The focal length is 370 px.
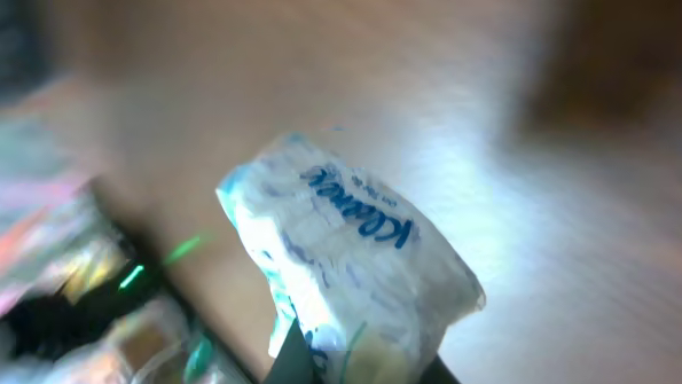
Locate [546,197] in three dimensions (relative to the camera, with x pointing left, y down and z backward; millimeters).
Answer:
(-73, 2, -130)

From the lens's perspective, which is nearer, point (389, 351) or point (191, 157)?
point (389, 351)

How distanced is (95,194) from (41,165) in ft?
1.577

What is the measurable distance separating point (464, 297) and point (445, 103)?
0.084m

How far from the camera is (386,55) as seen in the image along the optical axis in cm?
14.7

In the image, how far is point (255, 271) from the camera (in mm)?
307

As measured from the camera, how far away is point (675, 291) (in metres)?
0.117

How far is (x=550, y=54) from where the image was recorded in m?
0.111

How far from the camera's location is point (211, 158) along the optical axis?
274 millimetres

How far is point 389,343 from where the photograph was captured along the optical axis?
6.5 centimetres

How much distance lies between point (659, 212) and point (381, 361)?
0.342 feet

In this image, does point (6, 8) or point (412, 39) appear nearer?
point (412, 39)

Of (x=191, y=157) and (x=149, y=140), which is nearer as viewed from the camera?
(x=191, y=157)

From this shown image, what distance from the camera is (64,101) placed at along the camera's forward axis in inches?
17.89

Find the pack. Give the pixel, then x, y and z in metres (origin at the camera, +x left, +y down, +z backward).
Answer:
(346, 253), at (-0.001, 0.013, -0.079)

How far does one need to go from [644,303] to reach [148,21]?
308 millimetres

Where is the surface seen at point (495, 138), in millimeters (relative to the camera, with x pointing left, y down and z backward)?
(-56, -19, -133)

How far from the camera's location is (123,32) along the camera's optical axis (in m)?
0.281
